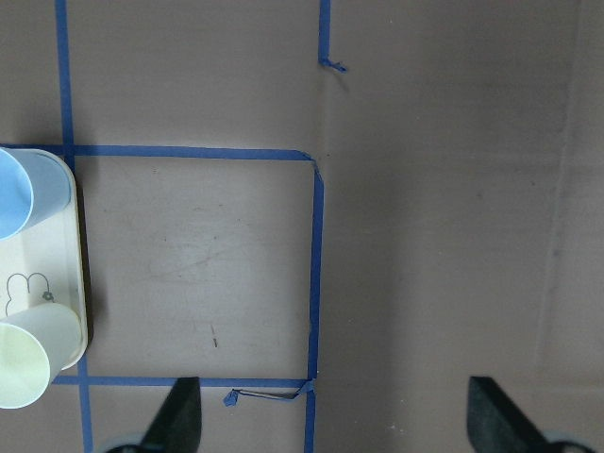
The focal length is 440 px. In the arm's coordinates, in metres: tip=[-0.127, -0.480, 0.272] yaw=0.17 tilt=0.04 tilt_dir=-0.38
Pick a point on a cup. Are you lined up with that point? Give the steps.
Cup: pixel (41, 337)
Going straight down, the gripper lands at: (310, 249)
Gap right in the picture ≈ -0.232 m
Gap up in the picture ≈ -0.056 m
Picture right, in the arm's axes = (cos(yaw), sin(yaw)) = (cos(0.17), sin(0.17)) = (0.986, 0.169)
Picture up, in the arm's axes = (-sin(yaw), cos(yaw)) = (-0.169, 0.986)
Move = gap right × picture right + gap up × picture up = -0.232 × (0.986, 0.169) + (-0.056) × (-0.169, 0.986) = (-0.219, -0.094) m
Target = tip + move = (-0.127, -0.480) + (-0.219, -0.094) = (-0.346, -0.574) m
Distance to move = √((-0.219)² + (-0.094)²) = 0.238 m
Lined up (within 0.02 m)? 0.238 ≥ 0.02, so no
